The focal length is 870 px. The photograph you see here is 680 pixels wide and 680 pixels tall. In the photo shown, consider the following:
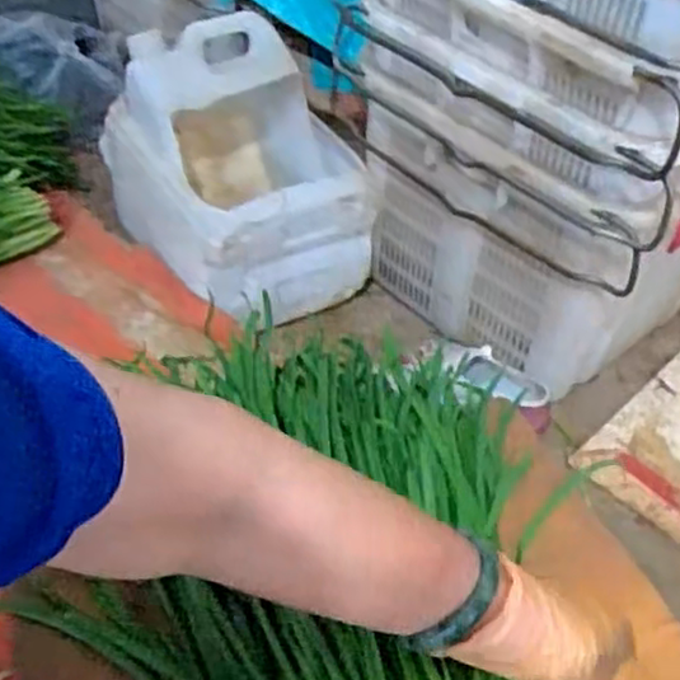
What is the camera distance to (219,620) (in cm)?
50.6

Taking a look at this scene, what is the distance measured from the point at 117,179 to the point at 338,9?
15.37 inches

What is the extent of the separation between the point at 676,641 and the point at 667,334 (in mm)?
857

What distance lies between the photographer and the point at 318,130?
1.230 m

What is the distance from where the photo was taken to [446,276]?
1.205 metres

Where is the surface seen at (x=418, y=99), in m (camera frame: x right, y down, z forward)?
(0.096, -0.291, 1.063)

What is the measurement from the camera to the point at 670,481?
1.081 m

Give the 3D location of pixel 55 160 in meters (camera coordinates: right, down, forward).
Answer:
(-0.411, -0.259, 1.296)

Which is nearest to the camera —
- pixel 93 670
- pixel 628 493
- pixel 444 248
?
pixel 93 670

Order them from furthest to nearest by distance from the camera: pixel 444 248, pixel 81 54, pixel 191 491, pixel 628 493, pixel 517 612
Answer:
pixel 81 54, pixel 444 248, pixel 628 493, pixel 517 612, pixel 191 491

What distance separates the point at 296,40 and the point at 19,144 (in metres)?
0.424

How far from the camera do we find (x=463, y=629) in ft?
1.335

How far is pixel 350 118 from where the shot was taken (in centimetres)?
118.7

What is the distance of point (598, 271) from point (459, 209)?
0.678ft

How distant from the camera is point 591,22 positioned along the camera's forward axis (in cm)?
85.5

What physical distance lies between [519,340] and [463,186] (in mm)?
213

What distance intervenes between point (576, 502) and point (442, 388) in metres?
0.137

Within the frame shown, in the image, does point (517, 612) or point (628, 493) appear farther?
point (628, 493)

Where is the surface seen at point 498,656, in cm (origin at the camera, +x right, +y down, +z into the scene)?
(7.9, 15.8, 42.9)

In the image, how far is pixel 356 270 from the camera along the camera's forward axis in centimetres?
123.7

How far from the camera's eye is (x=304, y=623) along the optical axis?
460 millimetres

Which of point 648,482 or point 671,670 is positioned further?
point 648,482
